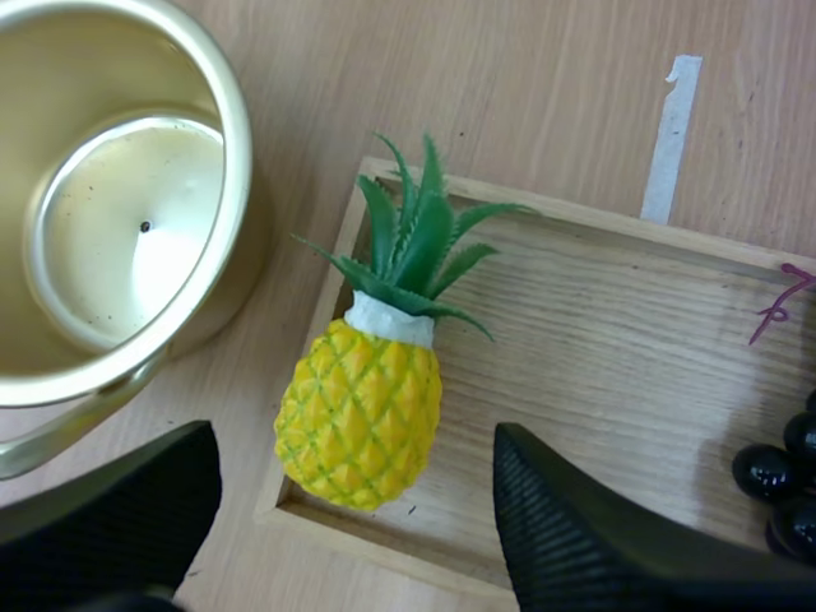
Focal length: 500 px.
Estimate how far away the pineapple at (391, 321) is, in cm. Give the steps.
True span: about 12.1 cm
Opposite edges: (343, 504), (436, 152)
Span in pixels = sqrt((436 - 343)^2 + (504 - 152)^2) = 364 px
Distance = focal length * true span / span in pixels = 500 * 12.1 / 364 = 16.6 cm
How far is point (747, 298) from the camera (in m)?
0.201
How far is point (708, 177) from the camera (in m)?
0.220
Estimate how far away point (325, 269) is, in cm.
23.6
